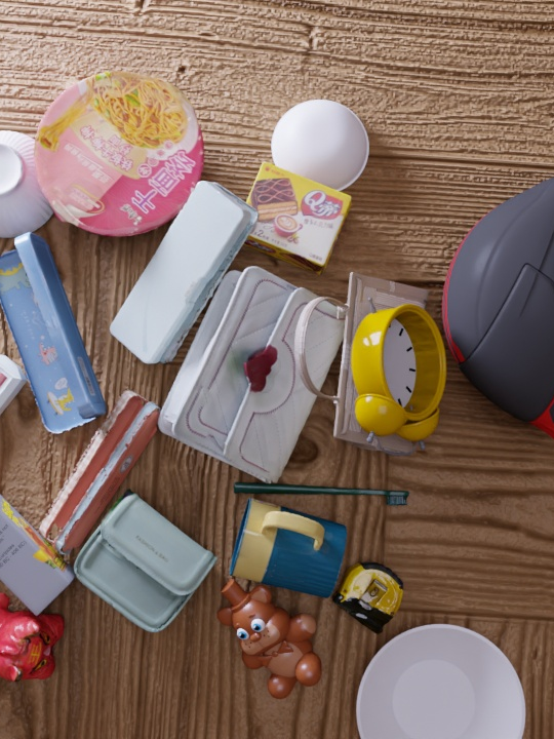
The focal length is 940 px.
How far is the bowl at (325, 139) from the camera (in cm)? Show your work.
Edge pixels: (270, 144), (369, 144)
Real size ≈ 10.9 cm
Apparent size = 369 - 270 = 99 px
Depth = focal length × real size / apparent size = 940 × 10.9 / 99 = 103.5 cm
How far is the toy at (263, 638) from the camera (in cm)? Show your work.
Edge pixels: (227, 580), (292, 690)
Real size ≈ 13.2 cm
Apparent size = √((292 - 227)² + (690 - 580)²) = 128 px
Depth = focal length × real size / apparent size = 940 × 13.2 / 128 = 96.9 cm
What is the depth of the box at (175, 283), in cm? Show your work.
Edge pixels: (232, 193), (133, 355)
Real size ≈ 20.0 cm
Apparent size = √((232 - 133)² + (355 - 193)²) = 190 px
Depth = focal length × real size / apparent size = 940 × 20.0 / 190 = 98.9 cm
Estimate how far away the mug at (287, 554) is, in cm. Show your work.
Edge pixels: (236, 535), (342, 562)
Real size ≈ 11.2 cm
Apparent size = √((342 - 236)² + (562 - 535)²) = 109 px
Depth = focal length × real size / apparent size = 940 × 11.2 / 109 = 96.6 cm
